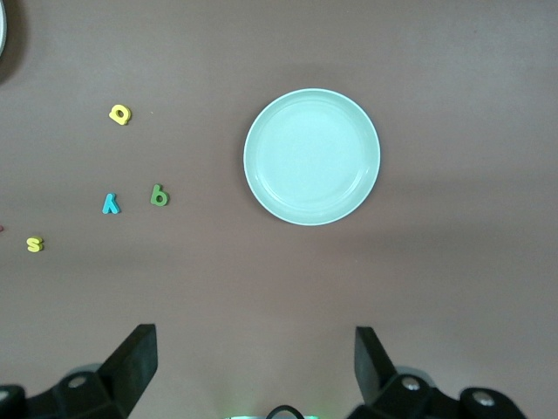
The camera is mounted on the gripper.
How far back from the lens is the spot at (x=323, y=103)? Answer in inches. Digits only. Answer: 19.0
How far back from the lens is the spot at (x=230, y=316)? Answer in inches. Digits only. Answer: 23.3
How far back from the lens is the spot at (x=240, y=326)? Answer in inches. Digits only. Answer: 23.5
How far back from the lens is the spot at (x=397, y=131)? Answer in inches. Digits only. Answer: 19.9
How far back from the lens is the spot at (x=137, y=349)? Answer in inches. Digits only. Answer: 5.1
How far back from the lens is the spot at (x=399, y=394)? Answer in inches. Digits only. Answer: 3.9
